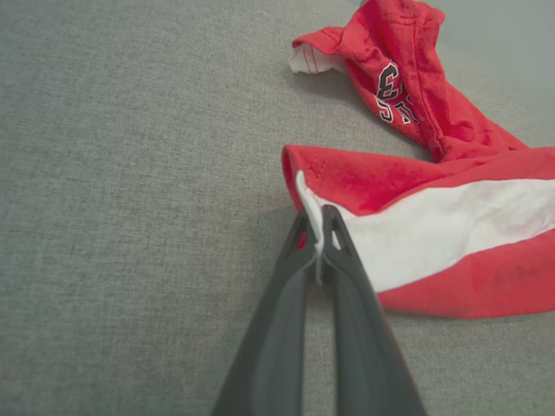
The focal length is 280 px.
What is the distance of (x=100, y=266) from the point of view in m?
0.11

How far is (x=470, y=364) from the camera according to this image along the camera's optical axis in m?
0.14

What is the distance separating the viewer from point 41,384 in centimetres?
9.7

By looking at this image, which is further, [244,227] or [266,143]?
[266,143]

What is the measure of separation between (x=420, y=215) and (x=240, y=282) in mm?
85

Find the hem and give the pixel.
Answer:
[310, 203]

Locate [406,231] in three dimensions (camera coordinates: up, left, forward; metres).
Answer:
(-0.010, -0.056, 0.118)

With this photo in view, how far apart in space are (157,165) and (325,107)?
109 millimetres

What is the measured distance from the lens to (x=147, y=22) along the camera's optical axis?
174 millimetres

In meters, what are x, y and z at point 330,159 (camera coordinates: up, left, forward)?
(0.021, -0.023, 0.117)

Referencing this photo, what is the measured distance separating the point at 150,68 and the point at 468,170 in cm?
18.4

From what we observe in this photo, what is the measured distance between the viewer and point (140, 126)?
141mm

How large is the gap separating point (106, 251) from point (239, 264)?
5.1 centimetres

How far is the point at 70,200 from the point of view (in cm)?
11.9

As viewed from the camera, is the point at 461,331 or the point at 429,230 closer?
the point at 429,230

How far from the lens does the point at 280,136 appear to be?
0.16m

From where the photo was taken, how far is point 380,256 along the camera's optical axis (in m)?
0.12

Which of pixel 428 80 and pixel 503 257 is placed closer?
pixel 503 257
